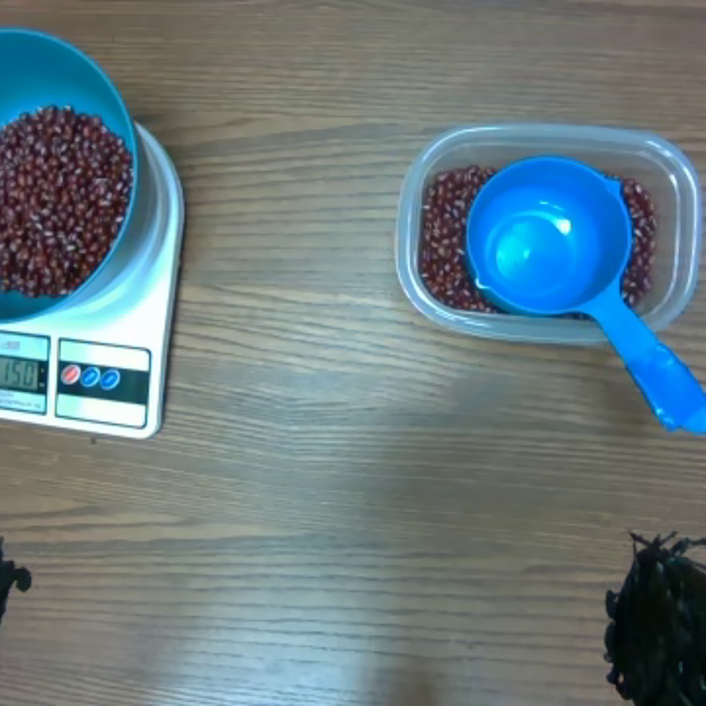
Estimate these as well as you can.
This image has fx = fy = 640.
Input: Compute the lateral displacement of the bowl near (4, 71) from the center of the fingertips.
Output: 0.19 meters to the left
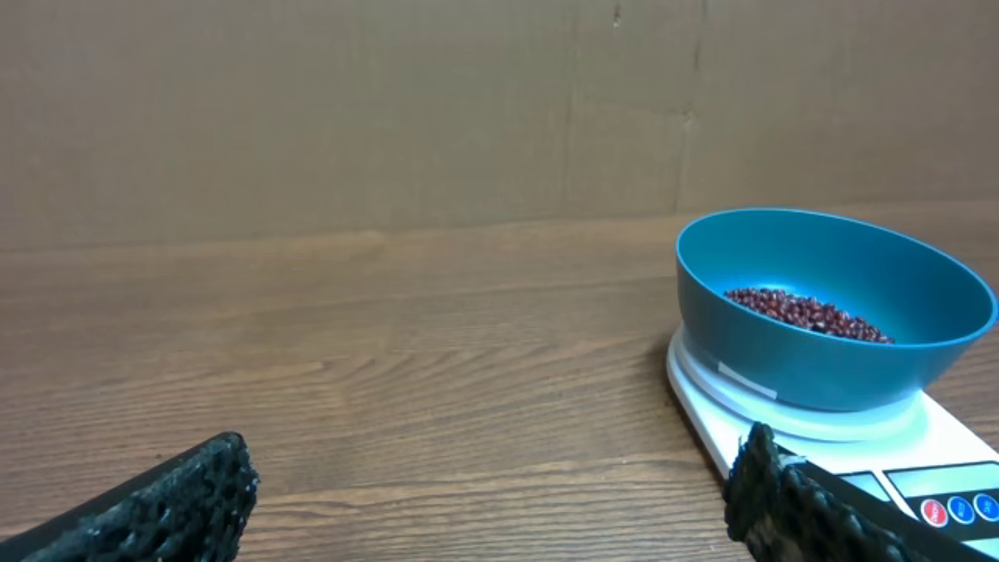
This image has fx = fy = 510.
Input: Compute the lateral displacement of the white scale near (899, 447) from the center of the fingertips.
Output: 0.23 meters to the right
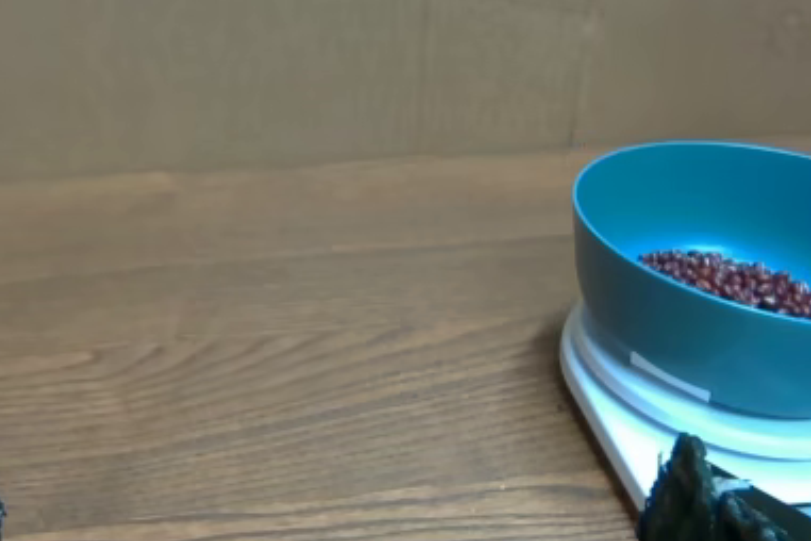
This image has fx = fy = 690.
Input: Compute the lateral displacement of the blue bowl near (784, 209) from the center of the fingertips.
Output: 0.24 meters to the right
